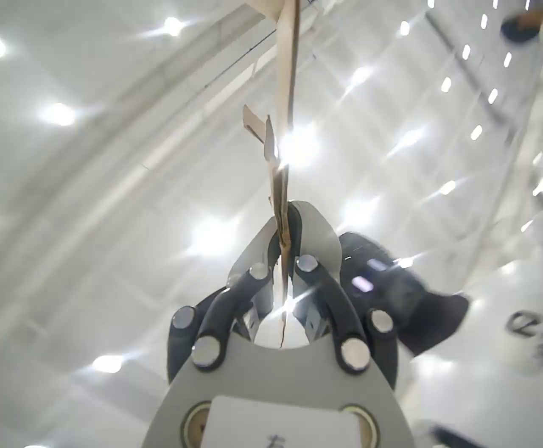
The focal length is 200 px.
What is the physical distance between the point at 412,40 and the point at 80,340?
7.992m

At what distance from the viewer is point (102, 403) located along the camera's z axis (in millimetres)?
2979

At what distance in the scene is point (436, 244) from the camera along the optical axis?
3.729 m

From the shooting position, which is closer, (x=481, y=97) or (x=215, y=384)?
(x=215, y=384)

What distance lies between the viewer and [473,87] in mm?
3754

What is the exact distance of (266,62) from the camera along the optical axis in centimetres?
330.6

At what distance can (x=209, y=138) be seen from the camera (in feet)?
10.718

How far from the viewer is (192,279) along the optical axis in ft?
10.856

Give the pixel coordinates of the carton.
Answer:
(286, 84)

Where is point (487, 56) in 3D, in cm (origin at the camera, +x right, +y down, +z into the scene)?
(432.5, -318.8, 377.9)

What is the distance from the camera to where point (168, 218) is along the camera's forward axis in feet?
10.620

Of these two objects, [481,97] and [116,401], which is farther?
[481,97]

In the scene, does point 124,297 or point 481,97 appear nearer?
point 124,297

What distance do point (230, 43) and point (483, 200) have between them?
216.07 inches

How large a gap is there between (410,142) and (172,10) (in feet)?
14.624

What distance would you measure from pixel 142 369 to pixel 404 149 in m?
6.000

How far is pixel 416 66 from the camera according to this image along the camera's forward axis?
3619 mm

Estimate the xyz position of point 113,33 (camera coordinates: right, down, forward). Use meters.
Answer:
(-2.427, -2.586, 2.634)
